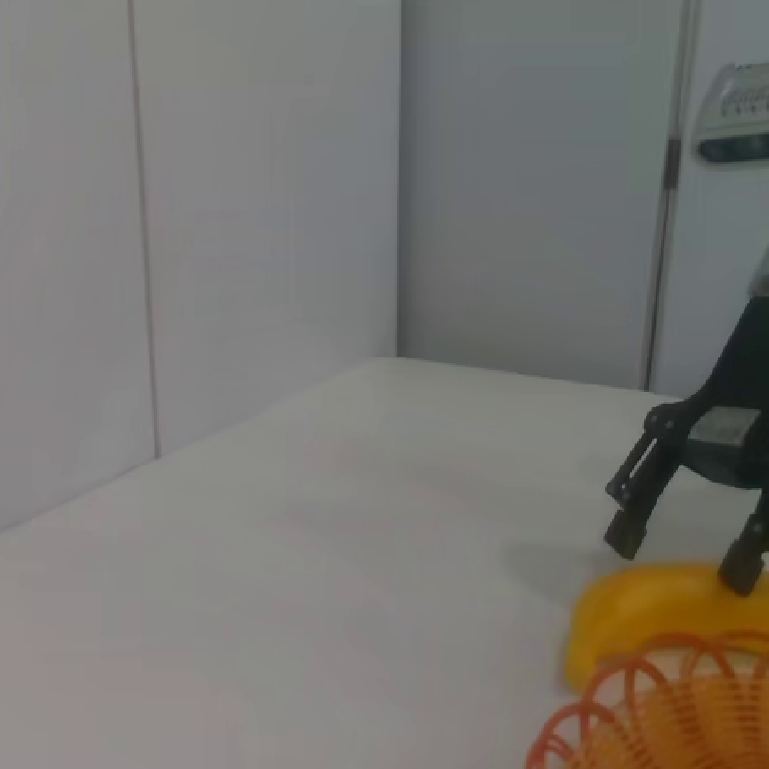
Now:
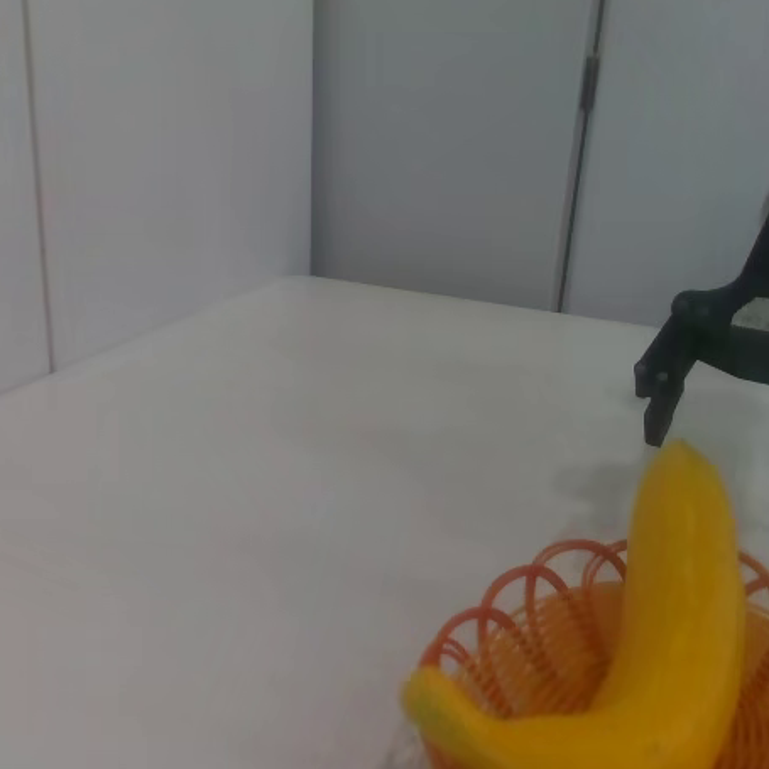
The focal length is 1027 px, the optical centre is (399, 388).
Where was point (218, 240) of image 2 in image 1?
[310, 326]
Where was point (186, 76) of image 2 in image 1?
[281, 174]
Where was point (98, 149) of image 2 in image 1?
[200, 246]
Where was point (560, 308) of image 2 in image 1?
[647, 383]
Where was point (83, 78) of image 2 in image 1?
[187, 182]
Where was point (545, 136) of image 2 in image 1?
[627, 215]
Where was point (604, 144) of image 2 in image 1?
[687, 222]
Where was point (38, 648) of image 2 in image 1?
[152, 736]
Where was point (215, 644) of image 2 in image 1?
[320, 734]
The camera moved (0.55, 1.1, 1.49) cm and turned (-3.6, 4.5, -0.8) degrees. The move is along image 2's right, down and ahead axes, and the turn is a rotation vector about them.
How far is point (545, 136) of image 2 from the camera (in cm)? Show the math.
Match in image 1: (627, 215)
Lens distortion: small
Corrected for the turn = (627, 215) rotated by (3.6, -4.5, 0.8) degrees = (549, 153)
Shift in y = 153 - 136 = 17 px
Pixels from centre = 153 - 388 = -235 px
Depth = (focal length * move down - pixels from centre * move ahead) / shift = (1027 * 1.1 - (-235) * 1.49) / 17 = (1129.7 - (-350.15)) / 17 = 1479.85 / 17 = 87.0 cm
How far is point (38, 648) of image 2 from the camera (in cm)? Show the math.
Match in image 1: (152, 736)
Lens distortion: small
Corrected for the turn = (152, 736) rotated by (3.6, -4.5, 0.8) degrees = (66, 668)
Shift in x = 66 - 38 = 28 px
Pixels from centre = 66 - 399 = -333 px
Depth = (focal length * move right - pixels from centre * move ahead) / shift = (1027 * 0.55 - (-333) * 1.49) / 28 = (564.85 - (-496.17)) / 28 = 1061.02 / 28 = 37.9 cm
